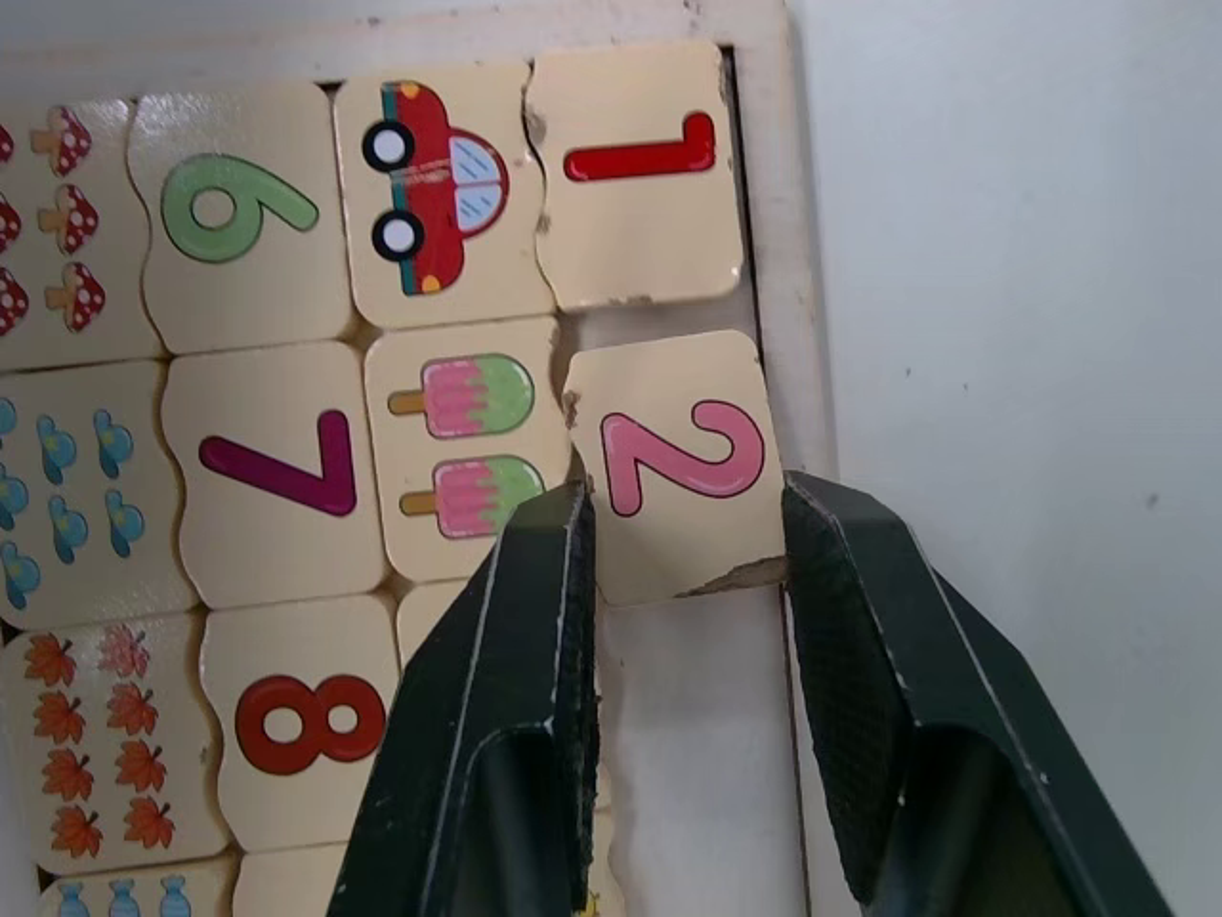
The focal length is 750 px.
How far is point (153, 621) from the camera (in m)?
0.11
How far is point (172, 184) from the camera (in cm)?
10.4
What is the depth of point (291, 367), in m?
0.10
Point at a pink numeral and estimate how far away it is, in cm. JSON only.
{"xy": [631, 447], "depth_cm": 10.1}
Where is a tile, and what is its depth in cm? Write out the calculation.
Position in the image: (669, 415)
Endpoints: (655, 342), (701, 590)
Span in the image = sqrt((701 - 655)^2 + (590 - 342)^2) = 252 px
Real span: about 3.4 cm
Distance from the camera = focal length * real span / span in the image = 750 * 3.4 / 252 = 10.1 cm
